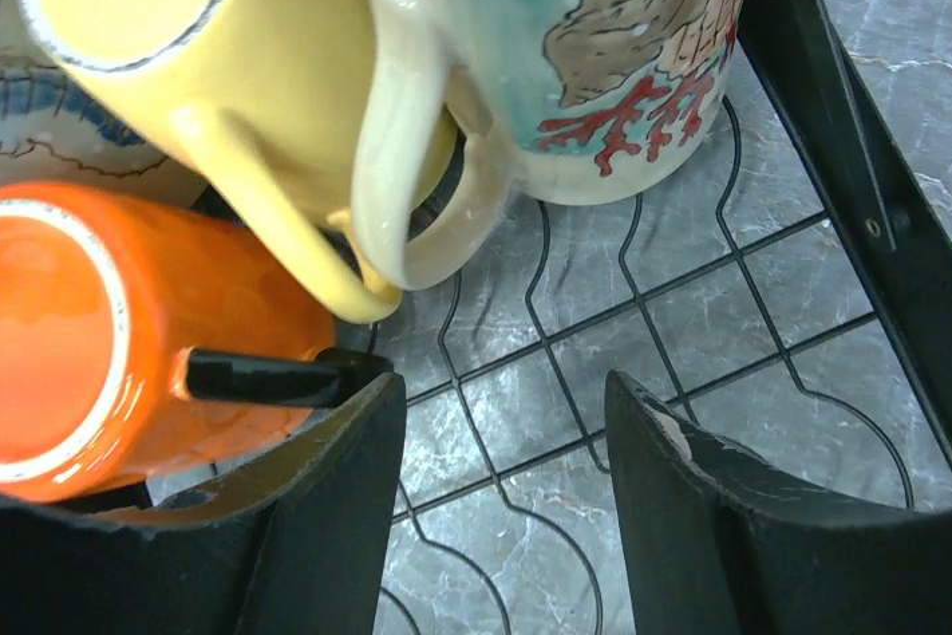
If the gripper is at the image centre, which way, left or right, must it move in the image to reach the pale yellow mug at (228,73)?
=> Left.
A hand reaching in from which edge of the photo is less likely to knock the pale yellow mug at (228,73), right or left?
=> Right.
